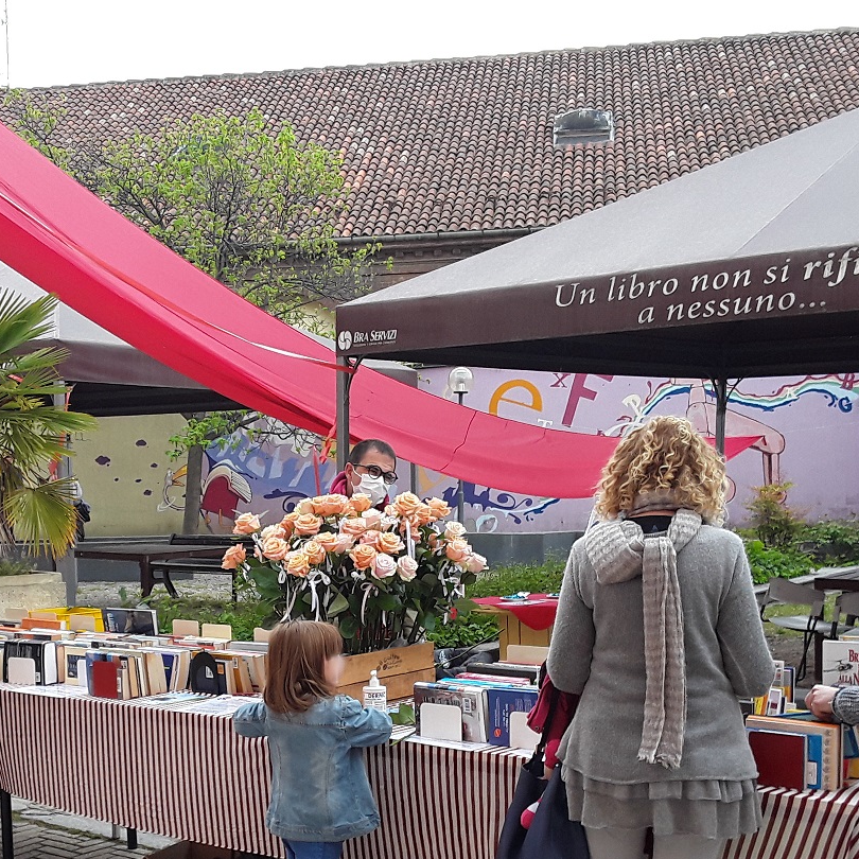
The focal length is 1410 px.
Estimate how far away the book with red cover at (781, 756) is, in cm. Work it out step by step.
Opposite edges: (777, 732), (777, 786)
Physical size ≈ 14.4 cm
Size in the image = 786 - 732 = 54 px
Depth = focal length × physical size / size in the image = 1410 × 14.4 / 54 = 376.0 cm
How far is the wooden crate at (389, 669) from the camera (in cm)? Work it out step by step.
Opposite edges: (338, 690), (436, 673)
Physical size ≈ 33.6 cm
Size in the image = √((436 - 338)² + (690 - 673)²) = 99 px
Depth = focal length × physical size / size in the image = 1410 × 33.6 / 99 = 478.5 cm
